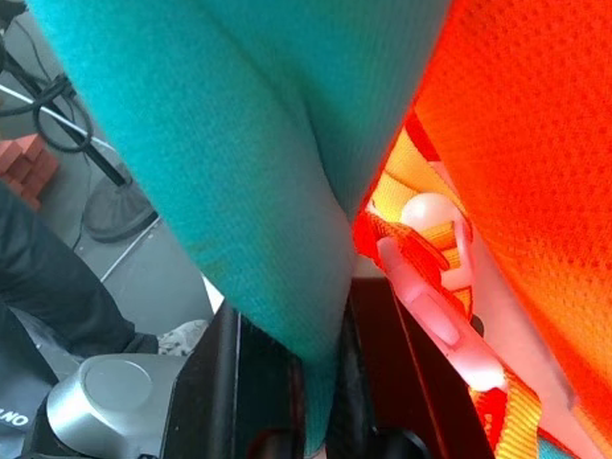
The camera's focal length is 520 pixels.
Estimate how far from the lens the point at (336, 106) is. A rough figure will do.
7 cm

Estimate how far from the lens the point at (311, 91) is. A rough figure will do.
6 cm

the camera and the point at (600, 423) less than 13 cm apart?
No

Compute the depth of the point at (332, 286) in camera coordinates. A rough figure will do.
7 cm

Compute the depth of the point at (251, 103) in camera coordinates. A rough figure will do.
6 cm

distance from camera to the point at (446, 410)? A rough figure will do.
6 cm

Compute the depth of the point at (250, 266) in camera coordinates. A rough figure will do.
6 cm

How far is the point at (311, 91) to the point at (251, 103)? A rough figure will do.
1 cm

